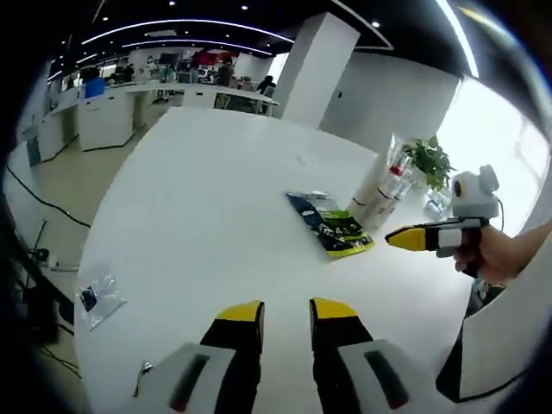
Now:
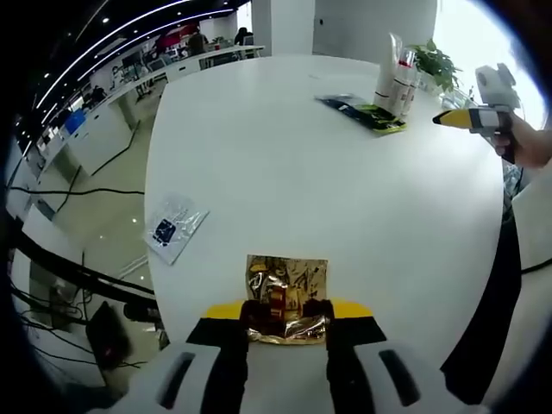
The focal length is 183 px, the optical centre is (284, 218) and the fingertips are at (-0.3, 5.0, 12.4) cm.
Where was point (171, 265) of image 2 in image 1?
[90, 331]
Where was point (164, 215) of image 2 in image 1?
[92, 281]
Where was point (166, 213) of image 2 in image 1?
[94, 281]
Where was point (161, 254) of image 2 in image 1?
[84, 316]
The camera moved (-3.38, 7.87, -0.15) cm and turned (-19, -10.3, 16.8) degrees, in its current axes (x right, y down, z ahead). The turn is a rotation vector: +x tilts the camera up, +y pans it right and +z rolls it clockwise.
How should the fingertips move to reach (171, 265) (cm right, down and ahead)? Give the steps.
Same point in image 1: (90, 331)
Lens distortion: too large to triangulate
Depth by eye ≈ 13.4 cm
Right of the camera ≈ -9.9 cm
Down from the camera ≈ 4.0 cm
Offset = (right, down, depth) - fingertips = (-9.9, 4.0, 13.4) - (-0.3, 5.0, 12.4) = (-9.6, -1.0, 1.0) cm
If I closed now, would that point be between the fingertips? no
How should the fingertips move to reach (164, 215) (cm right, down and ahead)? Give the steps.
Same point in image 1: (92, 281)
Lens distortion: too large to triangulate
Depth by eye ≈ 16.0 cm
Right of the camera ≈ -12.5 cm
Down from the camera ≈ -0.4 cm
Offset = (right, down, depth) - fingertips = (-12.5, -0.4, 16.0) - (-0.3, 5.0, 12.4) = (-12.2, -5.4, 3.6) cm
If I closed now, would that point be between the fingertips? no
